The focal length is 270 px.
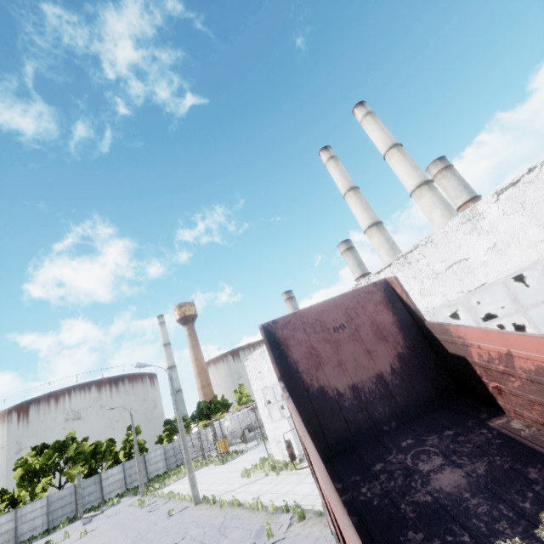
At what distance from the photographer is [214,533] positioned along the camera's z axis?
12617mm

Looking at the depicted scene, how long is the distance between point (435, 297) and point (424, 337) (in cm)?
734

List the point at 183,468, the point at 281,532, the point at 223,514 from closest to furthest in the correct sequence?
the point at 281,532 → the point at 223,514 → the point at 183,468

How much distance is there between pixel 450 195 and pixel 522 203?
2847 inches

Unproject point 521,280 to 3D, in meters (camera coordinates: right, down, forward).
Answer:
(21.15, 0.68, 23.06)

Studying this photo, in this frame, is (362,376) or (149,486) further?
(149,486)

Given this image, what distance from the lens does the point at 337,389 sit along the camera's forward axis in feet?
16.6

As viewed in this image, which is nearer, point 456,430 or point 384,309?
point 456,430

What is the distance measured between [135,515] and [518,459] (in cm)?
3016

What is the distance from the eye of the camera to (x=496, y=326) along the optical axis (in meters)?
15.2

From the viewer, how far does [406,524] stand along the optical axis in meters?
3.03

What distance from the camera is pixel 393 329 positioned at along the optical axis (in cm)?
554

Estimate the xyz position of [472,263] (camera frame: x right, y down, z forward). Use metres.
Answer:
(7.78, -0.35, 10.57)

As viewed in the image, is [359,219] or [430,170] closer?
[359,219]

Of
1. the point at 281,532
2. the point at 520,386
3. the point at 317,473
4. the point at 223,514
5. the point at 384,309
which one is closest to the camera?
the point at 317,473

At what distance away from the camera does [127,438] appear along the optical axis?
148 ft

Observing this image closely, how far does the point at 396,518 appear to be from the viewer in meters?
3.14

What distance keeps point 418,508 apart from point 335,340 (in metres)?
2.73

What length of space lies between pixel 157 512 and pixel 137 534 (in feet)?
12.4

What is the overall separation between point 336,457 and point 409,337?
2611 mm

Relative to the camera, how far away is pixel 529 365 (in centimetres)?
348

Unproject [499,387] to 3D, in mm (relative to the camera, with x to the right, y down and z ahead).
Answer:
(3383, 1714, 4047)

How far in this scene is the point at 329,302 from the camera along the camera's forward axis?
19.3ft
